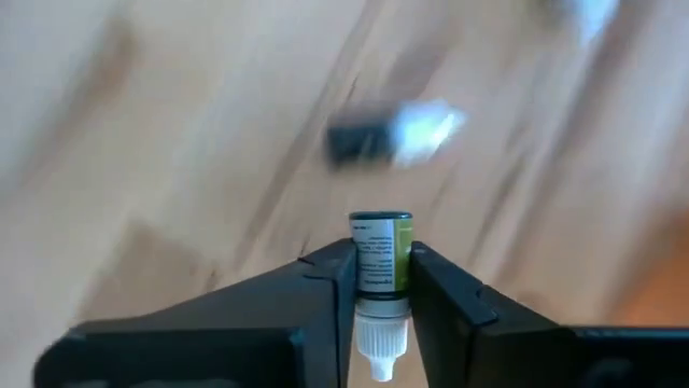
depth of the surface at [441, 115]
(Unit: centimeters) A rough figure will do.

Looks like 14 centimeters.

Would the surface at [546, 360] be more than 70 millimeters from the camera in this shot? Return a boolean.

false

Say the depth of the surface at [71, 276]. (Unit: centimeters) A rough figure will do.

That's 13 centimeters.

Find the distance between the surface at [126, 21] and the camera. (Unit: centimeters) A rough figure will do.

Roughly 14 centimeters.

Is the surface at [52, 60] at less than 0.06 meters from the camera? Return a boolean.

false

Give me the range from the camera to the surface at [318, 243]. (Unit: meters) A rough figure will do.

0.13 meters, roughly.

